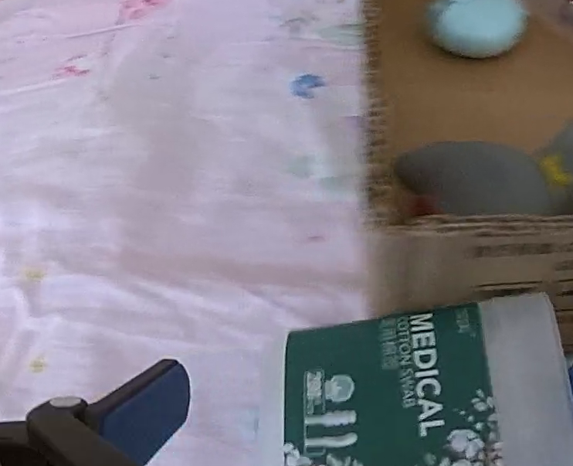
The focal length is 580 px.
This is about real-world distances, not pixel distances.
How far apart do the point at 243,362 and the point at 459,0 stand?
206 mm

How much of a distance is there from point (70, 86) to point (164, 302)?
163 millimetres

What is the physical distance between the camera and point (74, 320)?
8.47 inches

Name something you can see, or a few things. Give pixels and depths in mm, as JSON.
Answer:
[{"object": "cotton swab tub", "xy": [422, 422], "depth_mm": 133}]

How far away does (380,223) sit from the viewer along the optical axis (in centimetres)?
13.8

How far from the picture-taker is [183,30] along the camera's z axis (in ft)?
1.09

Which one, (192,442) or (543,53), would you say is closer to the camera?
(192,442)

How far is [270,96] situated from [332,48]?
0.170ft

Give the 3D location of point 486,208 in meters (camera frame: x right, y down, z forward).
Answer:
(0.061, -0.008, 0.168)

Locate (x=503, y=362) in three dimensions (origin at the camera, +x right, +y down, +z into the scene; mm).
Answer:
(55, 34, 137)

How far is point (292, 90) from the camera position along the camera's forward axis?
28.9 cm

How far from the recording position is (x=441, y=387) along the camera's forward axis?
0.450 ft

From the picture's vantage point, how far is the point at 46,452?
84mm

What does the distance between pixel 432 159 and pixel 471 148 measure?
0.045ft

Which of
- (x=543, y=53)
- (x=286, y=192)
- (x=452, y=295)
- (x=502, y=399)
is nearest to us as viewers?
(x=502, y=399)

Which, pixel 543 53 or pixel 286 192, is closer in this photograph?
pixel 286 192

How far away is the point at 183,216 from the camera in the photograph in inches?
9.54

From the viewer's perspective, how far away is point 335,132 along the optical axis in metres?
0.27
